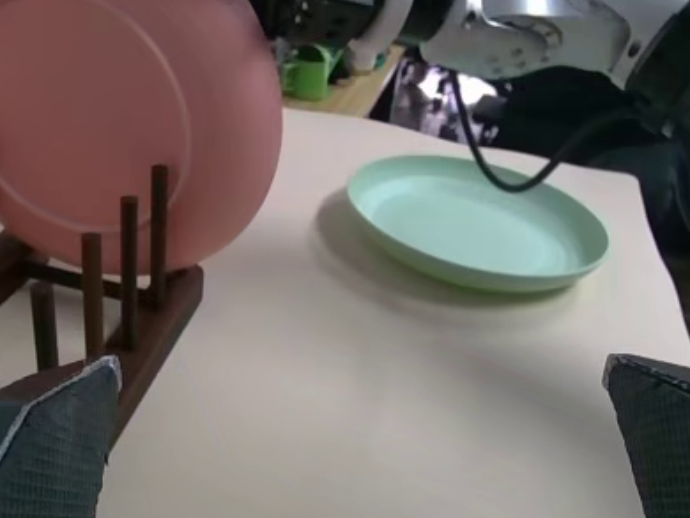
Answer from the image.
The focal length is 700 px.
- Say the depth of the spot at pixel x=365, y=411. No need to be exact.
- The camera is 0.34 m from the spot at pixel x=365, y=411.
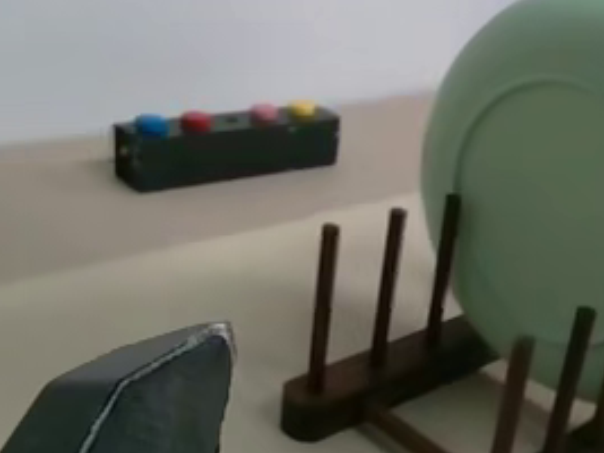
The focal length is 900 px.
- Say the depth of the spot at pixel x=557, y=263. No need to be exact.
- The camera is 0.37 m from the spot at pixel x=557, y=263.
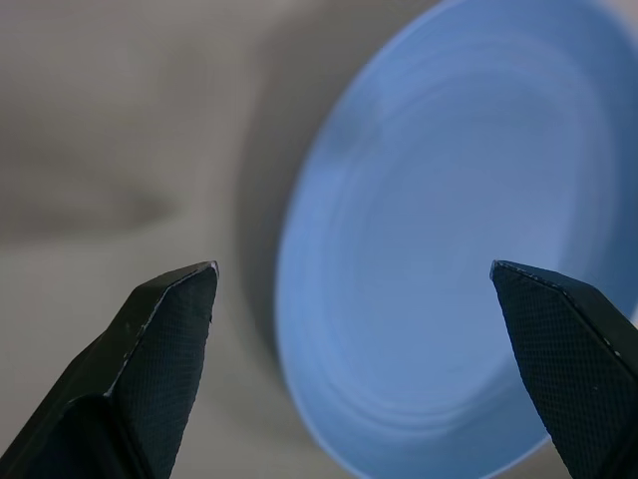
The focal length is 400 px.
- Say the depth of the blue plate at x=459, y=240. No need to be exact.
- The camera is 0.17 m from the blue plate at x=459, y=240.
